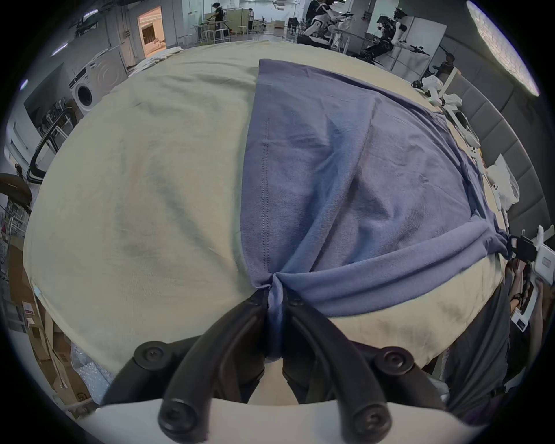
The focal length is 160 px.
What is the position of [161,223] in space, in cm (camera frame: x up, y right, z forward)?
(0.0, -9.5, 11.1)

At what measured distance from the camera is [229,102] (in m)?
0.169

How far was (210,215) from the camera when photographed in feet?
0.382

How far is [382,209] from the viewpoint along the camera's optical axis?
5.11 inches

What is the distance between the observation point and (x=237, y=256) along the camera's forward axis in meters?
0.111

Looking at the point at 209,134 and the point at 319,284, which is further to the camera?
the point at 209,134

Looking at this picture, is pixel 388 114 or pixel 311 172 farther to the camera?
pixel 388 114

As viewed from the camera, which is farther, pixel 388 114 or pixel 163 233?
pixel 388 114

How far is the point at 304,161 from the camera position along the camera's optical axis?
0.464ft

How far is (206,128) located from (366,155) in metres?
0.177

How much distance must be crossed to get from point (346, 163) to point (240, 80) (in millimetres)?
229

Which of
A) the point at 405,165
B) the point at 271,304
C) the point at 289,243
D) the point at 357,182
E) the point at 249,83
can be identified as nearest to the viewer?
the point at 271,304

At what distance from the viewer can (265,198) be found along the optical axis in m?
0.124

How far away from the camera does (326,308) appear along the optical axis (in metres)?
0.102

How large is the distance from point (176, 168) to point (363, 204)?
0.562 feet

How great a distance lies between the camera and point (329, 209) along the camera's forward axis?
11.6 cm

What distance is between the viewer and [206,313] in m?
0.095

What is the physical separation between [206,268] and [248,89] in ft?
0.784

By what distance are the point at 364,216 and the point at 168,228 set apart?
161mm

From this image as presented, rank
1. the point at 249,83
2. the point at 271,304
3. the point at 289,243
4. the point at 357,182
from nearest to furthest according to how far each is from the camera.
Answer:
the point at 271,304 < the point at 289,243 < the point at 357,182 < the point at 249,83

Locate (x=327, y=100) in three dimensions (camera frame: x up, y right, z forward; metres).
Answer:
(0.175, 0.071, 0.186)

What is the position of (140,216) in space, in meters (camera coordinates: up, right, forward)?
(0.005, -0.118, 0.109)

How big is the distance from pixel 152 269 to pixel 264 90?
249 millimetres
